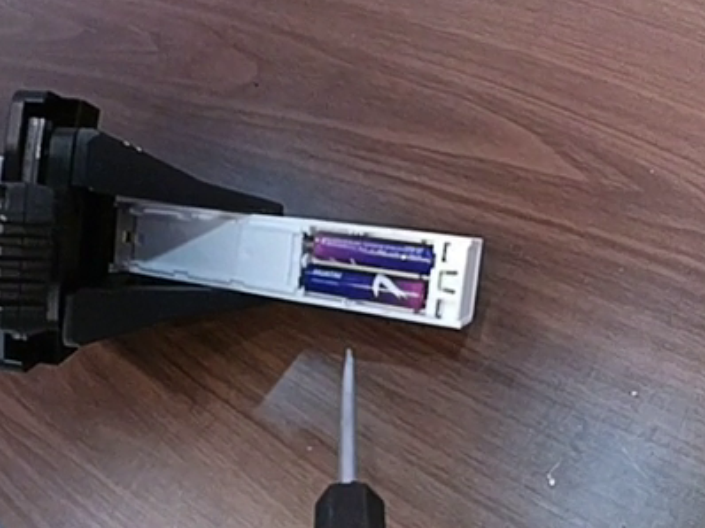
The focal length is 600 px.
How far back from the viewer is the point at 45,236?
0.401ft

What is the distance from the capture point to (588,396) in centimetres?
19.8

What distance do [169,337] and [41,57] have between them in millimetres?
287

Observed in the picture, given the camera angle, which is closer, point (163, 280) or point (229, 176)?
point (163, 280)

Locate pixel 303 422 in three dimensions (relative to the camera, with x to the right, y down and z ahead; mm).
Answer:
(-18, 60, 223)

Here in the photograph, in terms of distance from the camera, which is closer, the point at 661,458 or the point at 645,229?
the point at 661,458

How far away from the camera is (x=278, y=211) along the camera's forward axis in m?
0.23

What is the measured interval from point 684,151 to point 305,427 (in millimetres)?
194

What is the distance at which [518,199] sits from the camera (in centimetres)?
23.9

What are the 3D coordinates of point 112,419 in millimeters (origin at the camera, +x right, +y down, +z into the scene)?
(-107, 68, 248)

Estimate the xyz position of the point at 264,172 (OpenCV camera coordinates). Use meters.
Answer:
(-0.041, -0.043, 0.282)

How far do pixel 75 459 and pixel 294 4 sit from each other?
27.5 cm

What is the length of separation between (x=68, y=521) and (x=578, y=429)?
217mm

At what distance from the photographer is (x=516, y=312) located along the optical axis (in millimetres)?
219

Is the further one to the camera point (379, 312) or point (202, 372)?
point (202, 372)

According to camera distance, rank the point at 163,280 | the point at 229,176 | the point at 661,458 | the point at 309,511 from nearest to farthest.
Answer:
1. the point at 661,458
2. the point at 309,511
3. the point at 163,280
4. the point at 229,176

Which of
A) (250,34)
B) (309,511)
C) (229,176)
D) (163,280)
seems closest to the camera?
(309,511)

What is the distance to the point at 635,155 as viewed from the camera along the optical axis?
0.23 metres

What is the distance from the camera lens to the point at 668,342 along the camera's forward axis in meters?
0.20

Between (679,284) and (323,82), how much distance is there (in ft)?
0.64

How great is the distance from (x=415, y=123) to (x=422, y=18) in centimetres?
7.3

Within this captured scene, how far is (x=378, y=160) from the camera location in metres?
0.27

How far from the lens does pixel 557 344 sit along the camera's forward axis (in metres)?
0.21
